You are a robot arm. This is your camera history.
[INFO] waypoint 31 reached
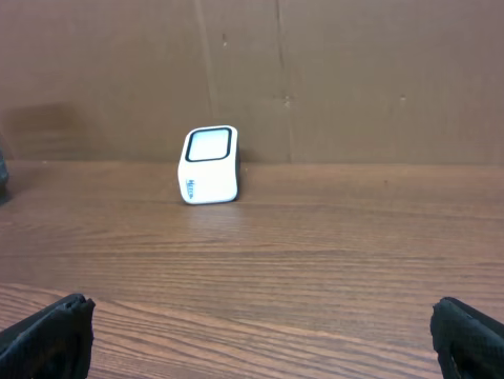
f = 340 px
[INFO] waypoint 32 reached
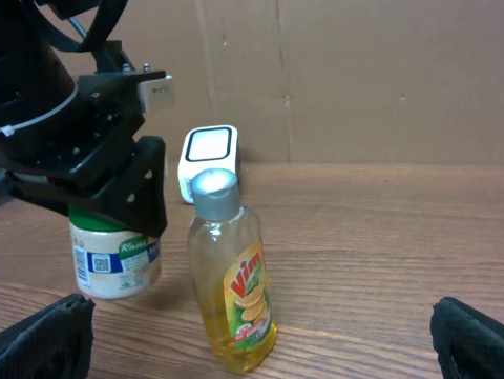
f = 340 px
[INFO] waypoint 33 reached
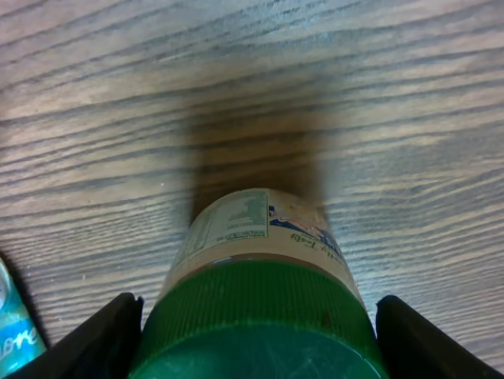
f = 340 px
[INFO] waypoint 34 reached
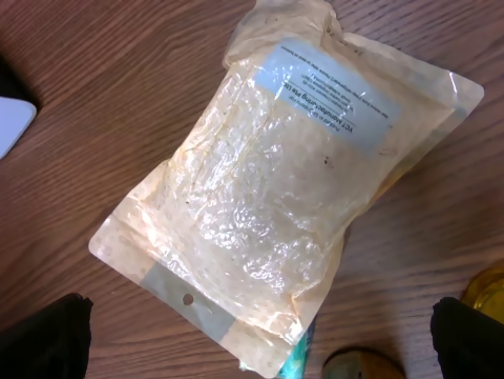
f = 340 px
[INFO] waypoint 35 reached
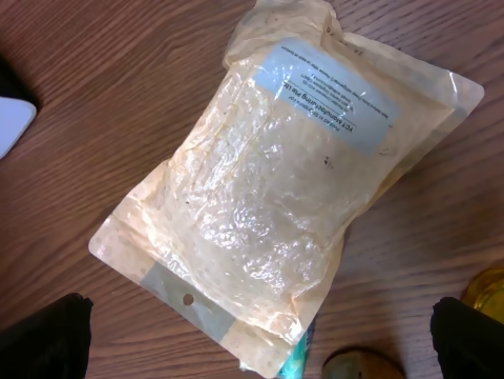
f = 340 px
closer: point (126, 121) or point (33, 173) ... Point (126, 121).
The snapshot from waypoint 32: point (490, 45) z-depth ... 459 mm.
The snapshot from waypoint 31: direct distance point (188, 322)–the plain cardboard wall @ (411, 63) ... 473 mm.
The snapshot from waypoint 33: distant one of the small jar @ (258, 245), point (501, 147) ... Point (501, 147).
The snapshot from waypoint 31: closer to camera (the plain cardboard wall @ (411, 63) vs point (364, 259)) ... Point (364, 259).
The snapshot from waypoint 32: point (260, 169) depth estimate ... 631 mm.
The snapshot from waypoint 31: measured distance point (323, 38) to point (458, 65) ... 204 mm.
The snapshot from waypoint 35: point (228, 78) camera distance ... 184 mm.
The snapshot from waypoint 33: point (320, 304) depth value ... 77 mm.
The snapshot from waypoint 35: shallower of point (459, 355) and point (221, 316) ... Point (459, 355).
